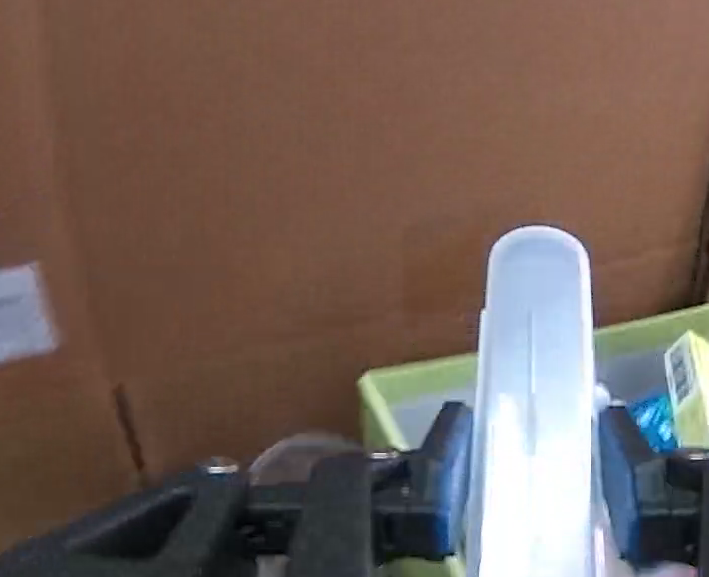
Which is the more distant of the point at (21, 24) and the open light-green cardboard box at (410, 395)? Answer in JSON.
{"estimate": "open light-green cardboard box at (410, 395)"}
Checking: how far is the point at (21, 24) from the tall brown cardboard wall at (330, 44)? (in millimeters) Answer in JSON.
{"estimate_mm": 119}
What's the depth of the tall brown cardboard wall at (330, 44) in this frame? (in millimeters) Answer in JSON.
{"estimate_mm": 276}
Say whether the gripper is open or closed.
closed on an object
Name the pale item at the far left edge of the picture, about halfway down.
a white label or piece of paper
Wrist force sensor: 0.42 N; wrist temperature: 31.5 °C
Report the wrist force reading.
0.42 N
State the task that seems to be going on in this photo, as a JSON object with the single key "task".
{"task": "moving a long whitish plastic item into or out of a green bin"}
